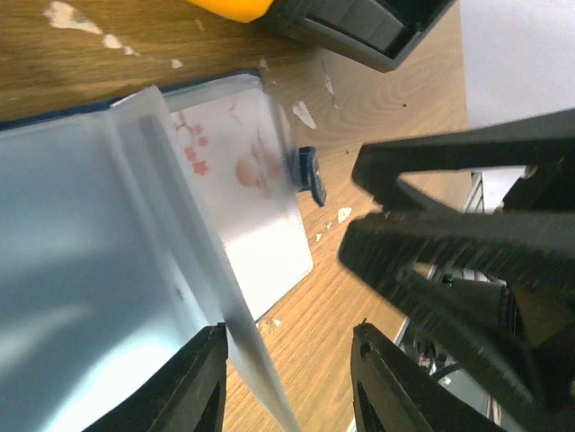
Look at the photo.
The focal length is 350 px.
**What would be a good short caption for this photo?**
Gripper reaching over a tabletop

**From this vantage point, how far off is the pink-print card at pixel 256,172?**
roughly 15.0 cm

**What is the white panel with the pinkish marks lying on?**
A brown wooden surface

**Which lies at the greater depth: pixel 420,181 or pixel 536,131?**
pixel 420,181

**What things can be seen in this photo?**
A pale blue-grey panel with a raised flap, a white panel with pinkish-red marks, a yellow and black object, and black gripper fingers over a wooden surface.

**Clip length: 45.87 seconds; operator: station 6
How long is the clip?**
45.87 seconds

